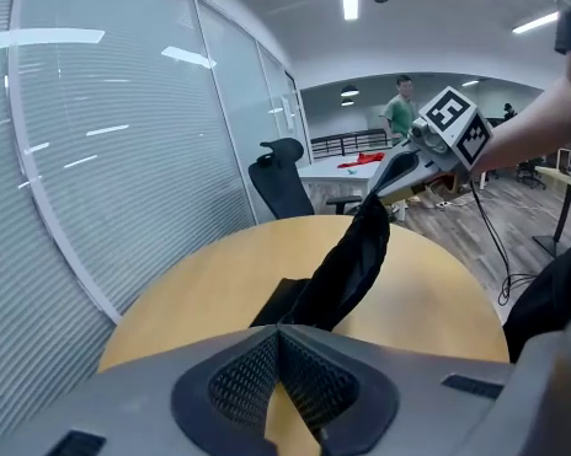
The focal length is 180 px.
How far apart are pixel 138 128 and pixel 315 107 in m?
4.677

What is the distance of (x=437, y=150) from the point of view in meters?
0.211

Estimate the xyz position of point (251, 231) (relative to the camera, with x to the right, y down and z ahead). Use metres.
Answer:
(-0.147, 0.016, 0.798)

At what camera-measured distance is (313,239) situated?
2.068 ft

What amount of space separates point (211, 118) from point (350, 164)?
1.276 meters

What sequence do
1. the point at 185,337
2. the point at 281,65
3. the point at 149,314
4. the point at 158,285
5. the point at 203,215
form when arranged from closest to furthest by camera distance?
the point at 185,337 → the point at 149,314 → the point at 158,285 → the point at 203,215 → the point at 281,65

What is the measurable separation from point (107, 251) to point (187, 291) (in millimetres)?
310

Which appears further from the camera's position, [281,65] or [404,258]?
[281,65]

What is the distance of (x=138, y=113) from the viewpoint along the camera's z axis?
1.796 ft

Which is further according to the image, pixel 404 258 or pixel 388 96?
pixel 388 96

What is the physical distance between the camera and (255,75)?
5.112 feet

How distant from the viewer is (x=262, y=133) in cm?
164.1

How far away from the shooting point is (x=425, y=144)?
0.228 m

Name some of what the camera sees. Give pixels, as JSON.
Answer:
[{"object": "bag", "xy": [350, 273]}, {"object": "distant person", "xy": [404, 106]}]

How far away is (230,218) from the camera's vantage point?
3.687 ft

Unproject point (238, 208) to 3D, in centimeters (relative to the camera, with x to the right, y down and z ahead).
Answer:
(-31.5, -13.3, 121.2)

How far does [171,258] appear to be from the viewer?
0.701m

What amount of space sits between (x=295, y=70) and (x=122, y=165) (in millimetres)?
4051
